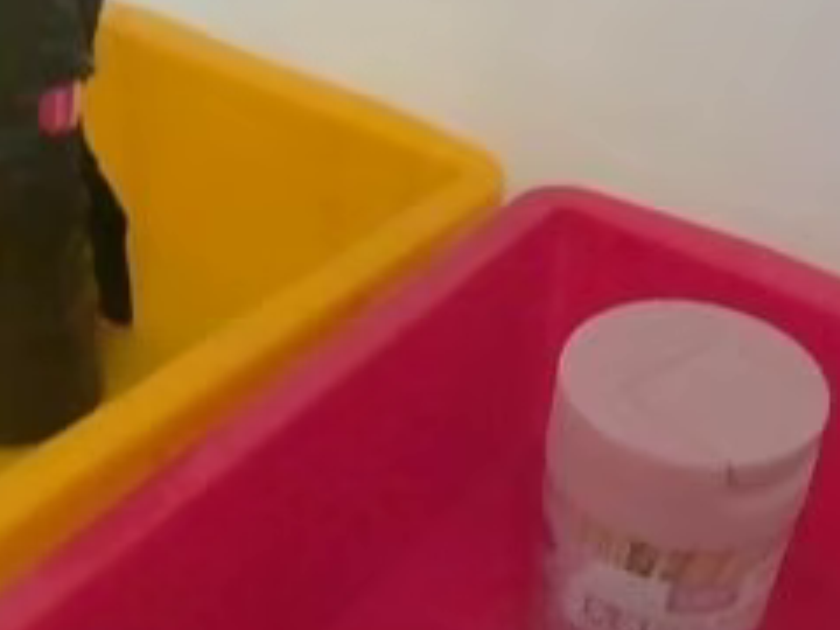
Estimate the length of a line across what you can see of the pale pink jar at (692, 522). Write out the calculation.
Physical size ≈ 4.5 cm
Opposite edges: (545, 486), (786, 546)
Size in pixels = √((786 - 545)² + (546 - 486)²) = 248 px
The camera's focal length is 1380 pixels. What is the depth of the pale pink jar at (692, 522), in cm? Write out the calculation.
Depth = focal length × physical size / size in pixels = 1380 × 4.5 / 248 = 25.0 cm
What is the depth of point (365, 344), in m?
0.273
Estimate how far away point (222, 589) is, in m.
0.260
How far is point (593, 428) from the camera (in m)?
0.239
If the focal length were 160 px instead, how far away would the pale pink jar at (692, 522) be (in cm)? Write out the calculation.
Depth = focal length × physical size / size in pixels = 160 × 4.5 / 248 = 2.9 cm
